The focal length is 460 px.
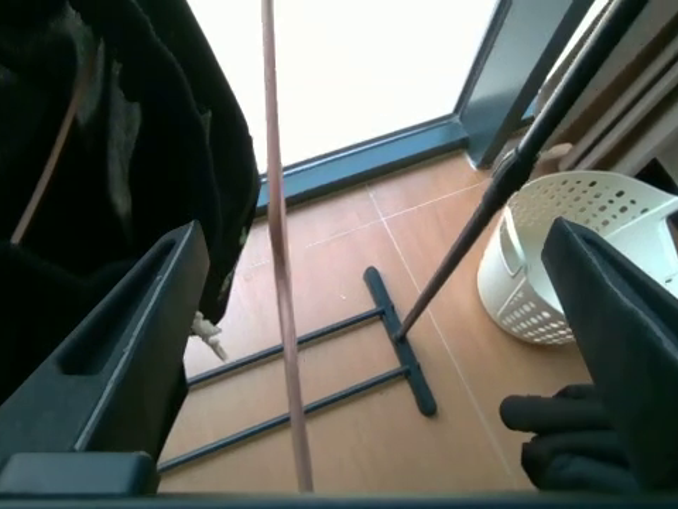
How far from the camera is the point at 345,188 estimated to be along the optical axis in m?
1.43

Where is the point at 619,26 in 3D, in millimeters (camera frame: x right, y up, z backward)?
(182, 148, -294)

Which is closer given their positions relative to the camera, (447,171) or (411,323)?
(411,323)

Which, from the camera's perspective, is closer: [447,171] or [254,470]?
[254,470]

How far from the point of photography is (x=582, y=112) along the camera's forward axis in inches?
49.96

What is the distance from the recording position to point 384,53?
1.21 meters

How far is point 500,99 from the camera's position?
123.2 centimetres

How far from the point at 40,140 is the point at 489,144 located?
4.214 ft

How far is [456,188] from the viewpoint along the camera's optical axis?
144.9 centimetres

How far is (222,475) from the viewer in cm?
109.0

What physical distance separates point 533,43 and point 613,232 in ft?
1.72

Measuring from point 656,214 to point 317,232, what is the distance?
866 mm

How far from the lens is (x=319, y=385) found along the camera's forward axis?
1189mm

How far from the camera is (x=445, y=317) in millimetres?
1267

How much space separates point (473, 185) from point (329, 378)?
74.8 cm

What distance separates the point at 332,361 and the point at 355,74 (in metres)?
0.78

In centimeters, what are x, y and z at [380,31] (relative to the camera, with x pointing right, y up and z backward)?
(10.4, 55.5, -114.4)

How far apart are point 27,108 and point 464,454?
1140 mm

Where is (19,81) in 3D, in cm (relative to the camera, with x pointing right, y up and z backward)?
(-18.5, 10.0, -26.6)

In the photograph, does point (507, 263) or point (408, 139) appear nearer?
point (507, 263)

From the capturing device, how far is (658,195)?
1043 millimetres
